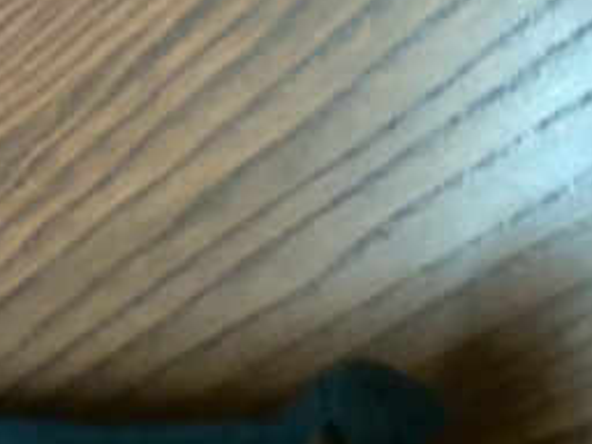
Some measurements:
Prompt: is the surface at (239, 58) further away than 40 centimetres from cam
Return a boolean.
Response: False

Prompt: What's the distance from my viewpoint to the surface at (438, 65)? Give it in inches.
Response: Approximately 5.9 inches.

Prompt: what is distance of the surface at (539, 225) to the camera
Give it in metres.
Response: Close to 0.144 metres.

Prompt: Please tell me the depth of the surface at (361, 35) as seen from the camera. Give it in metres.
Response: I'd estimate 0.157 metres.

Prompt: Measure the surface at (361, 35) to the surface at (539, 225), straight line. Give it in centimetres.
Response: I'd say 5.4 centimetres.

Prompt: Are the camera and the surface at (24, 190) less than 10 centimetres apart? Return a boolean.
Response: False

